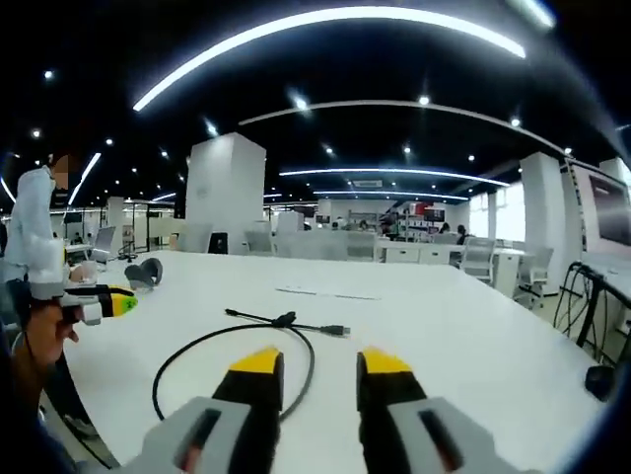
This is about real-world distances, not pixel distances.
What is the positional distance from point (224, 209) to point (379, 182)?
14.180ft

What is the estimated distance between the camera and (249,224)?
2.922 metres

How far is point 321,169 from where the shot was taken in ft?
17.836

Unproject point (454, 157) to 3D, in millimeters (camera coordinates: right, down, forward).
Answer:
(3342, -2326, 3891)

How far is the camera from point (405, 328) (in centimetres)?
36.6

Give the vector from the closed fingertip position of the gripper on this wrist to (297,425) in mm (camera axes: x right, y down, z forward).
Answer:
(-32, 117, 26)

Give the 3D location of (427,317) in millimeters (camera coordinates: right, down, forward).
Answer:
(249, 147, 408)

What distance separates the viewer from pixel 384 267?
40.56 inches

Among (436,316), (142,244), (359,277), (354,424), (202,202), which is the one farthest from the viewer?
(142,244)

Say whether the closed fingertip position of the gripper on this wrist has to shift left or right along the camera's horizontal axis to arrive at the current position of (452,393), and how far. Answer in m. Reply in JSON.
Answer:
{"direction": "right", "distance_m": 0.154}

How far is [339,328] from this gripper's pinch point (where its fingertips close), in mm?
240

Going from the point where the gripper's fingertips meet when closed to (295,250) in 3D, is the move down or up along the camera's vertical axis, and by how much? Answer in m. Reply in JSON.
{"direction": "up", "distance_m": 0.069}

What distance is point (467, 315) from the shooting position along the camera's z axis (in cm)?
38.7

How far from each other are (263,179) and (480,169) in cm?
561.4

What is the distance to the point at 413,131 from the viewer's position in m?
3.283

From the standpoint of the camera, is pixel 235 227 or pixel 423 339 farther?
pixel 235 227

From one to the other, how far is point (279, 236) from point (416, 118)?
10.998 ft

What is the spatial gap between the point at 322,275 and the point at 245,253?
2.521 metres

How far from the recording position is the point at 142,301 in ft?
1.366

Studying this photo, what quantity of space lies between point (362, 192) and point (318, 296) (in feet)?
18.122

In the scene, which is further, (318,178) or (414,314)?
(318,178)

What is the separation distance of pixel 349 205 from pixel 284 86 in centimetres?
412.9

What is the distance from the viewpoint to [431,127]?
298.1cm

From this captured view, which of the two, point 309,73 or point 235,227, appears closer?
point 309,73

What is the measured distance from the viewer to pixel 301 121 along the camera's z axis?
10.990ft

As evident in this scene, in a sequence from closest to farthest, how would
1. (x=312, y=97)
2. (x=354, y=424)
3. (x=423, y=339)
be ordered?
(x=354, y=424) → (x=423, y=339) → (x=312, y=97)

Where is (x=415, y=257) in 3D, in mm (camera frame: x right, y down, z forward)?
(1196, 58, 2339)
